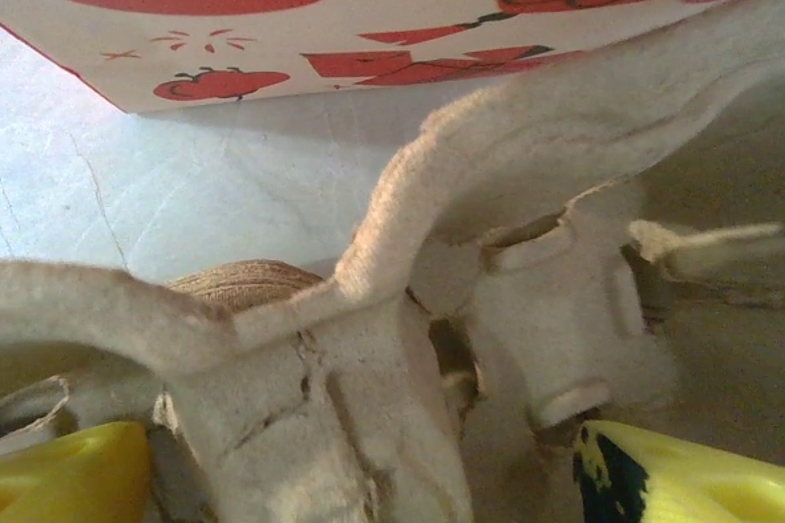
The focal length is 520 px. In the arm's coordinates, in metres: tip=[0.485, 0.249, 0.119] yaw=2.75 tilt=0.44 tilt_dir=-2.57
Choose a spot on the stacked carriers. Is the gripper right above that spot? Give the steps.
Stacked carriers: pixel (335, 373)
Going straight down, the gripper lands at: (362, 450)
Error right in the image ≈ -0.009 m
Error up in the image ≈ 0.022 m
Image right, in the arm's axes = (cos(yaw), sin(yaw)) = (cos(2.75), sin(2.75)) = (-0.924, 0.382)
Image up, in the arm's axes = (-sin(yaw), cos(yaw)) = (-0.382, -0.924)
Move = error right × image right + error up × image up = -0.009 × (-0.924, 0.382) + 0.022 × (-0.382, -0.924) = (0.000, -0.024) m
New position = tip + move = (0.485, 0.249) + (0.000, -0.024) = (0.485, 0.225) m
Distance to move = √(0.000² + (-0.024)²) = 0.024 m
Lined up (within 0.02 m)? 0.024 ≥ 0.02, so no
